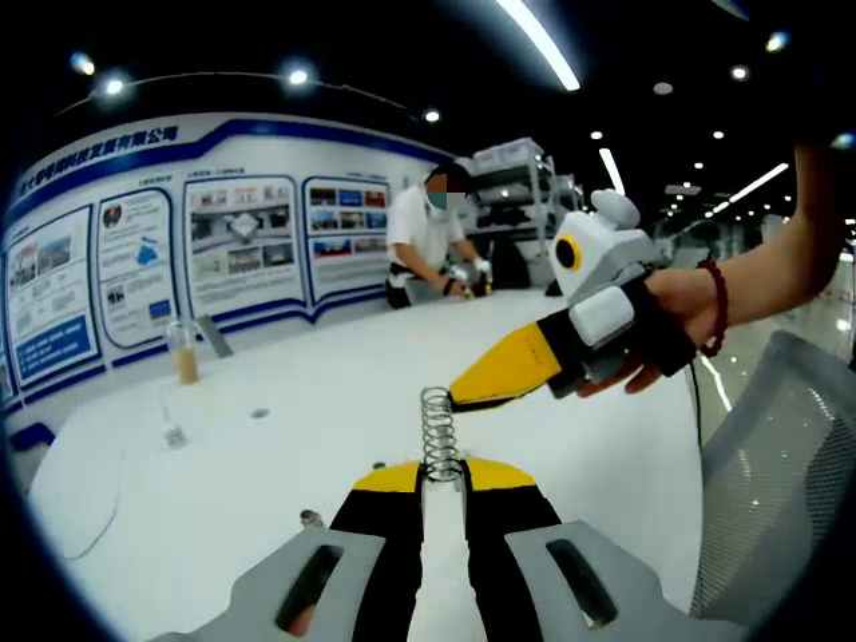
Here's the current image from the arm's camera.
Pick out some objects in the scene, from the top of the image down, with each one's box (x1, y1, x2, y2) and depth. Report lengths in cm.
metal storage shelf: [472, 165, 554, 191]; 224.3 cm
blue white poster: [185, 177, 305, 317]; 169.6 cm
blue white poster: [304, 178, 389, 302]; 235.9 cm
small white plastic object: [591, 190, 641, 230]; 16.1 cm
small white plastic object: [568, 285, 634, 348]; 11.8 cm
small metal cylinder: [300, 510, 325, 528]; 14.8 cm

